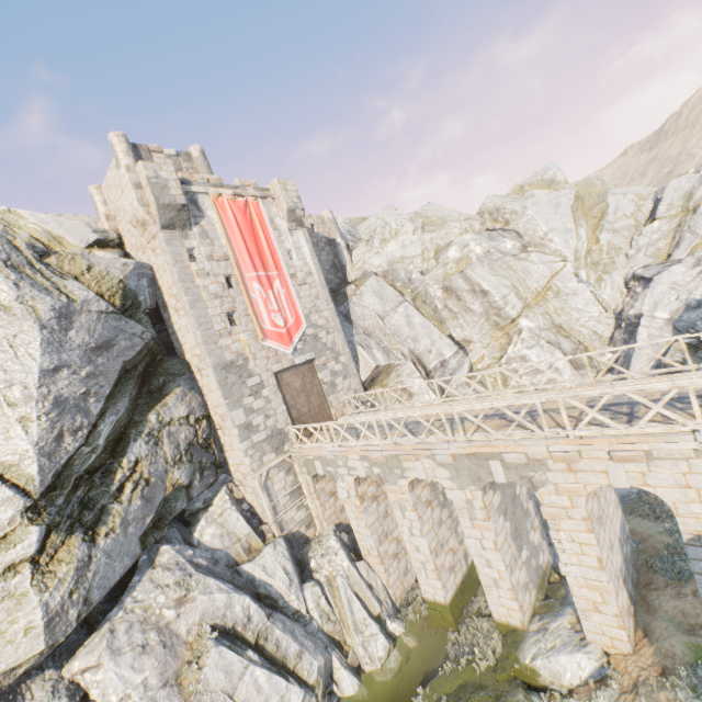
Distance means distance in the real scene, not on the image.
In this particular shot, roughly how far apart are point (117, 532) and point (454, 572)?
13.1 meters

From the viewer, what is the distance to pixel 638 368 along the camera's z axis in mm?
20047

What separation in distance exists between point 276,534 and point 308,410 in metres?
6.27

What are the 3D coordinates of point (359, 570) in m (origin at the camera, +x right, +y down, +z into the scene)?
(0.38, 10.14, 16.19)

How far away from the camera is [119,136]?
65.8 ft

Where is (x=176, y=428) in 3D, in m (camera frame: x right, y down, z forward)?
(-7.75, 3.42, 15.54)

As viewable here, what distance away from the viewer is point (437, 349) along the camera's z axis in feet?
84.3

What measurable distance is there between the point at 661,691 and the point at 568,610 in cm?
342

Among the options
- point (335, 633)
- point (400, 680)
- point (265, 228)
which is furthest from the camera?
point (265, 228)

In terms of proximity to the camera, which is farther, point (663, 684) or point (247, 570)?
point (247, 570)

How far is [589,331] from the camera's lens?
77.4 ft

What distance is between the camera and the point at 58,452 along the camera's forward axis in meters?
11.3

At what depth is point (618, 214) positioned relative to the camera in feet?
85.9

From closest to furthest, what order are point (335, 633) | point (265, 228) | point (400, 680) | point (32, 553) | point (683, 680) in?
1. point (683, 680)
2. point (32, 553)
3. point (400, 680)
4. point (335, 633)
5. point (265, 228)

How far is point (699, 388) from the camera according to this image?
31.7 ft

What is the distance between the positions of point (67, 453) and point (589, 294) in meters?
29.4

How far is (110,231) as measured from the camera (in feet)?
59.2

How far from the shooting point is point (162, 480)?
1425 centimetres

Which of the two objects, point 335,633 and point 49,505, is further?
point 335,633

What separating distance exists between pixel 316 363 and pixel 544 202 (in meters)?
22.5

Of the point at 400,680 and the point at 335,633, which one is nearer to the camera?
the point at 400,680

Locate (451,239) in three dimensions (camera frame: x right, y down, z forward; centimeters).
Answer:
(853, -946, 2983)

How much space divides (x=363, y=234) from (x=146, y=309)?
20449mm
